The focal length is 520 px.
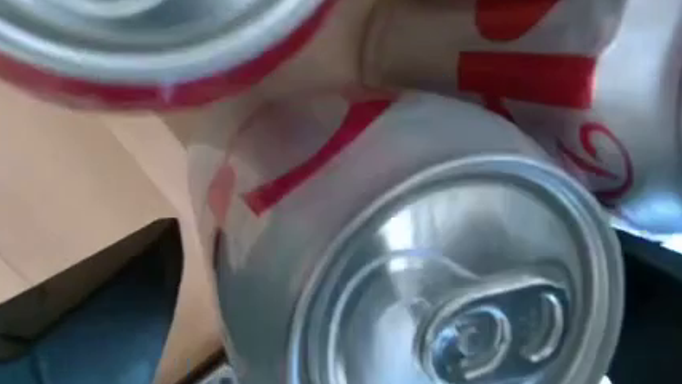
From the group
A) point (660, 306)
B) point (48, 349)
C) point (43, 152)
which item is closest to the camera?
point (48, 349)

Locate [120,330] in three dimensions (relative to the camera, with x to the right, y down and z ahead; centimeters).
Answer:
(-3.4, 2.1, 7.9)

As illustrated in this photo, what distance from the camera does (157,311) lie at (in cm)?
9.2

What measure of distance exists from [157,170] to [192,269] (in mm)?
68

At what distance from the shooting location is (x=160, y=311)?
0.308ft

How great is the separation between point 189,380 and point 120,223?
11.7 centimetres

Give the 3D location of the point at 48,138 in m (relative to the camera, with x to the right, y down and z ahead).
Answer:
(-0.165, -0.030, 0.284)

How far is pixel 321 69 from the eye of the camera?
0.328 m

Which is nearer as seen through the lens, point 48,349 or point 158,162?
point 48,349

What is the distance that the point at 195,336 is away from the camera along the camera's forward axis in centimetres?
34.4

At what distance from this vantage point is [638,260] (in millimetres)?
89

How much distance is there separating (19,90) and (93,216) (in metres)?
0.081

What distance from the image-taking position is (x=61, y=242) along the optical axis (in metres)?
0.300

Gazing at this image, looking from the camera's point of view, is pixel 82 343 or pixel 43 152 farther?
pixel 43 152

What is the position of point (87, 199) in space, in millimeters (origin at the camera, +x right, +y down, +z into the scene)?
(-149, 4, 299)

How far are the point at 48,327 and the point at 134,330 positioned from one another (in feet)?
0.072

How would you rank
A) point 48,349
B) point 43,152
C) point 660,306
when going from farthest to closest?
point 43,152 > point 660,306 > point 48,349

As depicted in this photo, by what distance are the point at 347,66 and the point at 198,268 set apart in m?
0.160

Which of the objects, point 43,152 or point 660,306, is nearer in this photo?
point 660,306

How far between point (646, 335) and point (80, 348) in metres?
0.084

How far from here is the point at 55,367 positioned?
6.2 cm

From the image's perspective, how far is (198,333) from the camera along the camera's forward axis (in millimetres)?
344

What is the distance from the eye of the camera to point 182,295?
33.4cm
